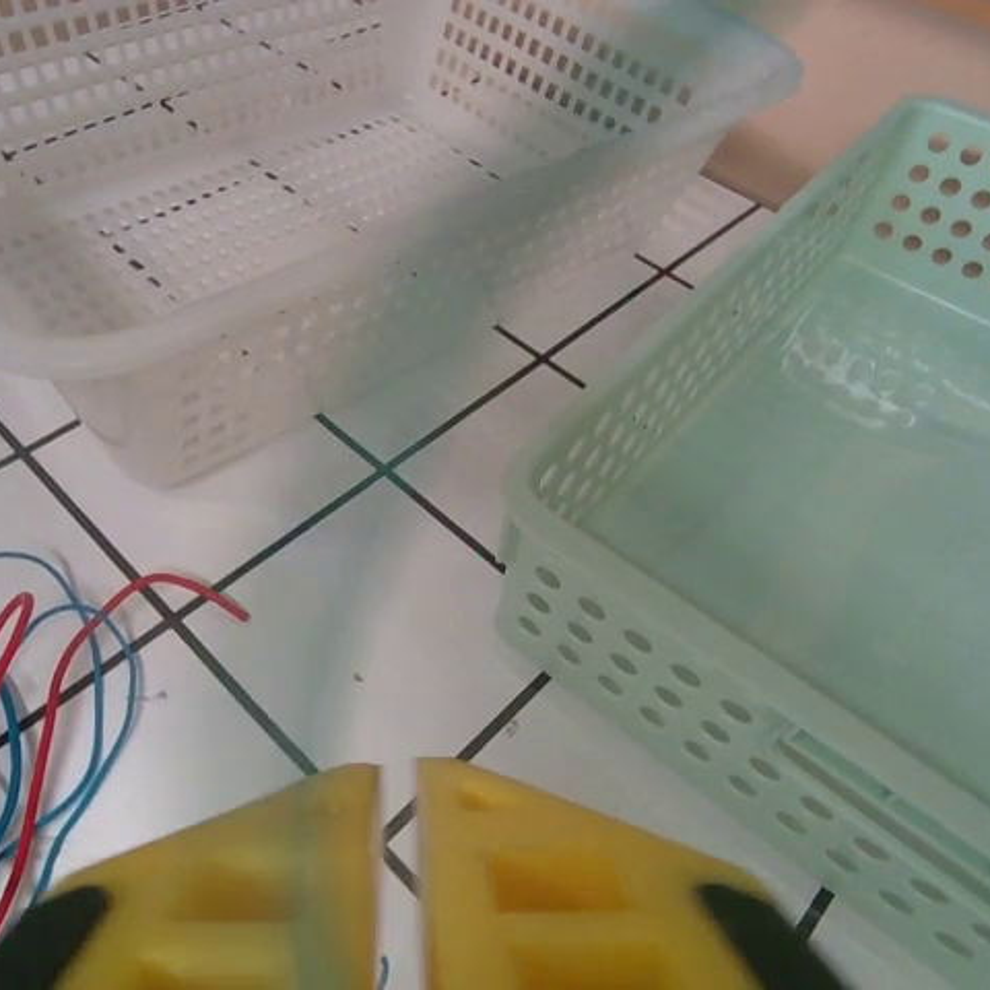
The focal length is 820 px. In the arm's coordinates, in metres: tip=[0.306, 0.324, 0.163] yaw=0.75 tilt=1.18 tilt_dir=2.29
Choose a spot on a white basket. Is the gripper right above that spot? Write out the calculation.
White basket: pixel (207, 215)
Spot straight below the gripper: below the image
Error right in the image ~ -0.082 m
Error up in the image ~ 0.345 m
Image right, in the arm's axes = (cos(yaw), sin(yaw)) = (cos(0.75), sin(0.75)) = (0.732, 0.682)
Image up, in the arm's axes = (-sin(yaw), cos(yaw)) = (-0.682, 0.732)
Move = error right * image right + error up * image up = -0.082 * (0.732, 0.682) + 0.345 * (-0.682, 0.732) = (-0.295, 0.197) m
Target = tip + move = (0.306, 0.324) + (-0.295, 0.197) = (0.011, 0.521) m
Length of the move = sqrt((-0.295)**2 + 0.197**2) = 0.355 m
Lined up (within 0.02 m)? 0.355 >= 0.02, so no
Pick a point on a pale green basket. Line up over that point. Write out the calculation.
Pale green basket: pixel (776, 537)
Spot straight below the gripper: below the image
Error right in the image ~ 0.157 m
Error up in the image ~ 0.156 m
Image right, in the arm's axes = (cos(yaw), sin(yaw)) = (cos(0.75), sin(0.75)) = (0.732, 0.682)
Image up, in the arm's axes = (-sin(yaw), cos(yaw)) = (-0.682, 0.732)
Move = error right * image right + error up * image up = 0.157 * (0.732, 0.682) + 0.156 * (-0.682, 0.732) = (0.009, 0.221) m
Target = tip + move = (0.306, 0.324) + (0.009, 0.221) = (0.315, 0.545) m
Length of the move = sqrt(0.009**2 + 0.221**2) = 0.221 m
Lined up already (within 0.02 m)? 0.221 >= 0.02, so no
